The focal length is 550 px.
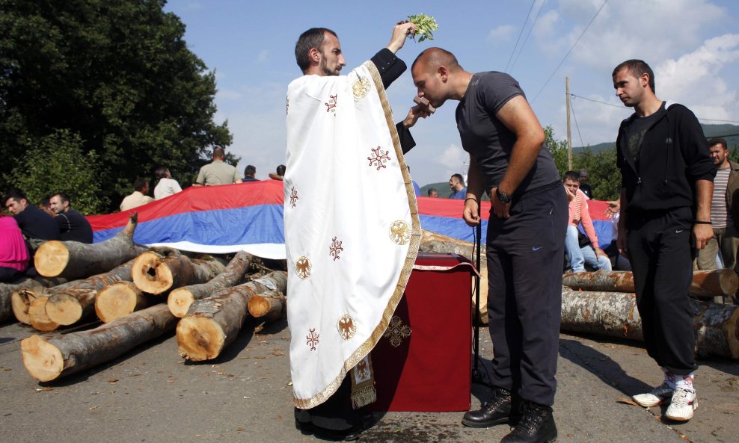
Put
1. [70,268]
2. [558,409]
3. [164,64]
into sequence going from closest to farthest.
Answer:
[558,409]
[70,268]
[164,64]

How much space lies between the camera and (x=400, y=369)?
11.0ft

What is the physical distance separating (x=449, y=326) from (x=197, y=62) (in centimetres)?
3121

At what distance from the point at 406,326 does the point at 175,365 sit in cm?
247

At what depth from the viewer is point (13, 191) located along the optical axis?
27.9 ft

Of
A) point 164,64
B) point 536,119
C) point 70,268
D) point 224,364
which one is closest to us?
point 536,119

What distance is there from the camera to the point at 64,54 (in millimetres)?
23844

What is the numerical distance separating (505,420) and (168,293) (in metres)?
4.41

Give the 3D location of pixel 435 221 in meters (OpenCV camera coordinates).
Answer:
(1.13, 0.00, 9.47)

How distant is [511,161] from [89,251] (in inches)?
239

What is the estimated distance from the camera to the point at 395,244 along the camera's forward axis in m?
3.00

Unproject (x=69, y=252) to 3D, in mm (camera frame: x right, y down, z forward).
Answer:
(-3683, 376, 6781)

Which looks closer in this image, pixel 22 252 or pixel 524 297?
pixel 524 297

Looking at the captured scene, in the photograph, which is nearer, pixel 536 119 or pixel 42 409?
pixel 536 119

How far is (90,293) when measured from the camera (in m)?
6.04

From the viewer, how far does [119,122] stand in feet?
80.9

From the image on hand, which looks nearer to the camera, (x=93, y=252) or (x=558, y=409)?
(x=558, y=409)

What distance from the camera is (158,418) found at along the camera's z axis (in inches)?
136

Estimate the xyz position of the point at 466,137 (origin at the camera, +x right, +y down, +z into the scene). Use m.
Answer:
(0.56, -0.49, 3.22)

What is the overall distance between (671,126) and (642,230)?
26.2 inches

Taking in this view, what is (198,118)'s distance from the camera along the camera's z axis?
30906 millimetres

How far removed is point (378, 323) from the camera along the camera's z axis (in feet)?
9.66

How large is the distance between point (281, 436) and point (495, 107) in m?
2.17
